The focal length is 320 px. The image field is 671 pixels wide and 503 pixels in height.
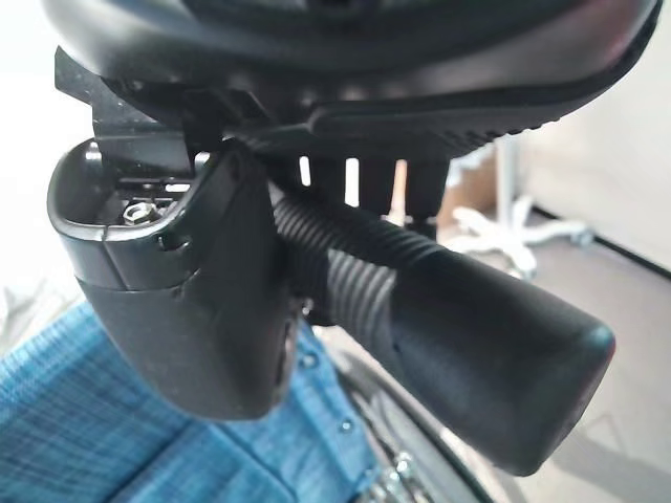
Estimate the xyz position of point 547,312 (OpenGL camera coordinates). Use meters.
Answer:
(0.044, -0.010, -0.066)

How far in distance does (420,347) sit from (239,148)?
57 millimetres

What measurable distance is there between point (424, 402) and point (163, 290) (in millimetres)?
62

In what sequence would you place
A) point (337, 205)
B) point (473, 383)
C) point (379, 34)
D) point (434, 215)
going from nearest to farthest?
point (379, 34), point (473, 383), point (337, 205), point (434, 215)

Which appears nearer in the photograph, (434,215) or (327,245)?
(327,245)

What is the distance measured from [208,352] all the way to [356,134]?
56 millimetres

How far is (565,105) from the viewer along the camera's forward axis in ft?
0.191

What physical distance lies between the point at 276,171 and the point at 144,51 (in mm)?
50

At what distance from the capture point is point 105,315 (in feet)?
0.216

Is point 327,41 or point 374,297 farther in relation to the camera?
point 374,297

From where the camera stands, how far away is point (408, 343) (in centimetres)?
7.0

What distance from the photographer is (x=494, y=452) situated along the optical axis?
0.066 m

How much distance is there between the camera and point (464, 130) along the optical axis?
0.210 ft

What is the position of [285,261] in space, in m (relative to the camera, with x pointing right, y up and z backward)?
(-0.013, 0.000, -0.086)

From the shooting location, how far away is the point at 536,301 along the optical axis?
0.227 ft

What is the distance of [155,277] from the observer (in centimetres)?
5.9

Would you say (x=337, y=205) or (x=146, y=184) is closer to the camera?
(x=146, y=184)

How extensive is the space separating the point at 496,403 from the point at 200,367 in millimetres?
64

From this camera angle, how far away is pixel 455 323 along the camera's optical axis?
0.219 ft

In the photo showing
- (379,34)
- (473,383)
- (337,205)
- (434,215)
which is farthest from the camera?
(434,215)

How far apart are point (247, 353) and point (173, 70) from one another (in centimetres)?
5.9

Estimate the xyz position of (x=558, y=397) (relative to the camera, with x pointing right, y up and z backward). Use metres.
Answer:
(0.044, -0.026, -0.062)

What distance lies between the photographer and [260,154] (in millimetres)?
86
